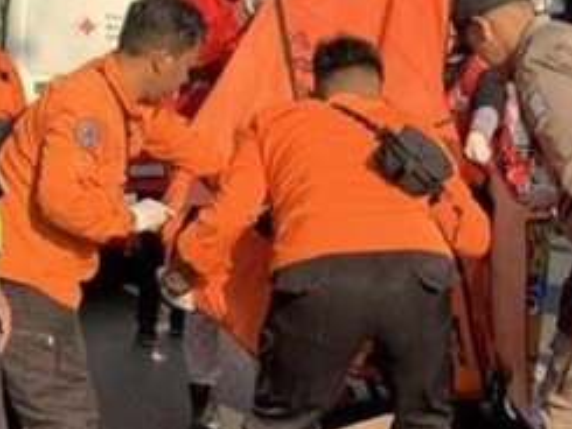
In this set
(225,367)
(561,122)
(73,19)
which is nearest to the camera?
(561,122)

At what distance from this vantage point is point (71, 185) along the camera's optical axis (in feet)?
12.8

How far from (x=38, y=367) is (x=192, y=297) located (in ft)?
1.54

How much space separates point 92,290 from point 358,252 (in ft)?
17.9

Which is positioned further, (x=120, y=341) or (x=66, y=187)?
(x=120, y=341)

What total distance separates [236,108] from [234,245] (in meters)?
1.07

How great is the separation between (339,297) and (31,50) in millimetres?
6532

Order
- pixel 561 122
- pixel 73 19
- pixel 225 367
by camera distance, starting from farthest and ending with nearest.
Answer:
pixel 73 19, pixel 225 367, pixel 561 122

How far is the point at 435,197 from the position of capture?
377 cm

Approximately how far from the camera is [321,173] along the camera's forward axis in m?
3.71

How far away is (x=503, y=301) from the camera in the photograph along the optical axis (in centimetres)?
413

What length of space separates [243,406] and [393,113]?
2.59 meters

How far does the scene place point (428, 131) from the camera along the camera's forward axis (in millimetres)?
4219

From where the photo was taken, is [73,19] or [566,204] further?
[73,19]

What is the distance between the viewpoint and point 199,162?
177 inches

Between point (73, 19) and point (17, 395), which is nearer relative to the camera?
point (17, 395)

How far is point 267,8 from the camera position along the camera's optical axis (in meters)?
5.06

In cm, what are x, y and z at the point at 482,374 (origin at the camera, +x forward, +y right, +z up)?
(432, 58, -48)

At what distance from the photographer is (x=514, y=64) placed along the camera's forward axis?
389 cm

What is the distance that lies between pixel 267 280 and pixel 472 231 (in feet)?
2.14

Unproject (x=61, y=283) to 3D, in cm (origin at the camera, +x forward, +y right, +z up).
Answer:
(415, -61, -19)

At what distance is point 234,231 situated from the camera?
3873 mm

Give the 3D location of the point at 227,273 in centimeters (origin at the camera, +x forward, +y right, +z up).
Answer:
(424, -16, -17)
